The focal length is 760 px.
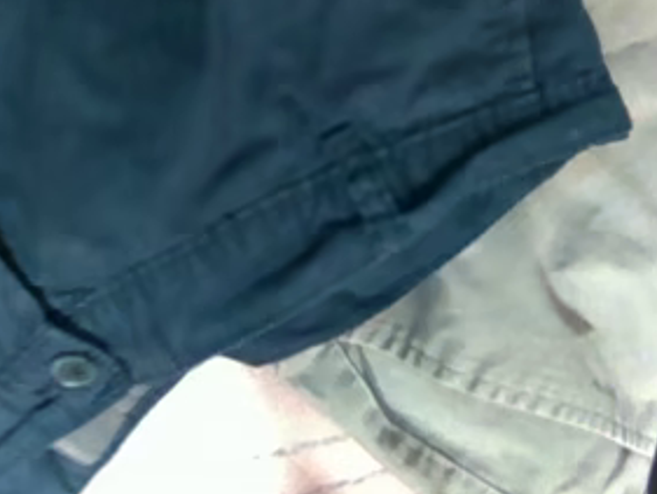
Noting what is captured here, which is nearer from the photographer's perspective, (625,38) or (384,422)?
(625,38)

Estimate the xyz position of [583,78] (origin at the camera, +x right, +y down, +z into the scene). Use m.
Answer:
(0.074, -0.050, 0.226)

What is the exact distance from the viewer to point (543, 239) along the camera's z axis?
0.261m

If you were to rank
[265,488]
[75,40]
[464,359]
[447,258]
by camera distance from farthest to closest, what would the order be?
[265,488] > [464,359] > [447,258] > [75,40]

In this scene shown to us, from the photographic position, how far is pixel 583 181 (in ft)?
0.854

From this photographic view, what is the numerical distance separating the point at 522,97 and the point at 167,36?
105 mm

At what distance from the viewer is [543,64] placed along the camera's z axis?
22.4 cm

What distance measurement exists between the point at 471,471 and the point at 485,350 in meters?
0.050

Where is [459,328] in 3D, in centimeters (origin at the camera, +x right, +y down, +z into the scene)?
(4.3, 2.7, 26.2)

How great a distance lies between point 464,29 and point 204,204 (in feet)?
0.301

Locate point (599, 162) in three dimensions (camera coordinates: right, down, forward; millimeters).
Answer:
(90, -29, 260)

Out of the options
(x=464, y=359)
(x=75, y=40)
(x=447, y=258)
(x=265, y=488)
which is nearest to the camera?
(x=75, y=40)

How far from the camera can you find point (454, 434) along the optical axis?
27.7 cm

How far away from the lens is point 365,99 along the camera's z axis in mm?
222

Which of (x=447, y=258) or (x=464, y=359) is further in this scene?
(x=464, y=359)

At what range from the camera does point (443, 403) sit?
0.271 meters

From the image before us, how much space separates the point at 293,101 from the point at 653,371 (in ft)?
0.547

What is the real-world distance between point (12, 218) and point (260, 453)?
136 millimetres

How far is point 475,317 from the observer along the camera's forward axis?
262mm

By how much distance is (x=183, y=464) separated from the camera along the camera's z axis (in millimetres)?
298

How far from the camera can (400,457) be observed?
11.07 inches

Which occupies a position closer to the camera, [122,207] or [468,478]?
[122,207]

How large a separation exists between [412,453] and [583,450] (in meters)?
0.062
